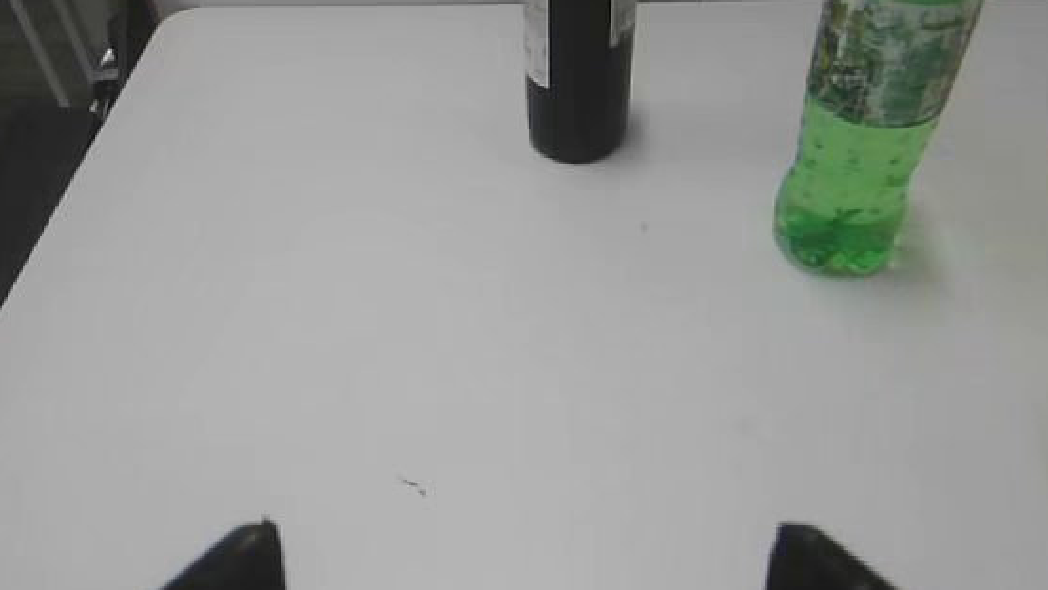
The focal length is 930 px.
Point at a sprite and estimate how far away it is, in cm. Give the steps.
Pixel: (870, 98)
Opposite edges: (810, 61), (944, 106)
Apparent span = sqrt((944 - 810)^2 + (106 - 61)^2) = 141 px
Real span: about 5.6 cm
Depth = focal length * real span / apparent span = 930 * 5.6 / 141 = 36.9 cm
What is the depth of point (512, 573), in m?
0.352
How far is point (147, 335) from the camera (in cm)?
43.2
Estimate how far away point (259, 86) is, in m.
0.571
